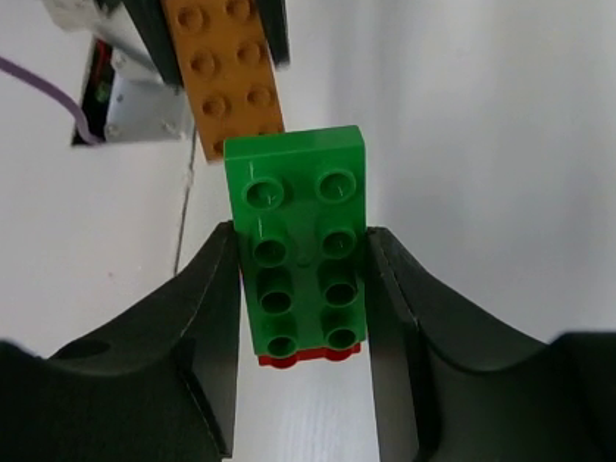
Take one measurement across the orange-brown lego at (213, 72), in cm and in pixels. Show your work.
Real span: about 3.1 cm
Edges: (183, 80), (269, 58)
Span in pixels = sqrt((269 - 183)^2 + (80 - 58)^2) = 89 px
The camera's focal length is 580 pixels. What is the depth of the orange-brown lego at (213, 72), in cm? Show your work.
Distance from the camera = focal length * real span / span in pixels = 580 * 3.1 / 89 = 20.2 cm
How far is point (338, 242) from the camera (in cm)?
14.0
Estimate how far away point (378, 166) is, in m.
0.396
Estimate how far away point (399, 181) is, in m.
0.388
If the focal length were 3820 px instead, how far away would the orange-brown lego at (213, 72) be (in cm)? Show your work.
Distance from the camera = focal length * real span / span in pixels = 3820 * 3.1 / 89 = 133.1 cm
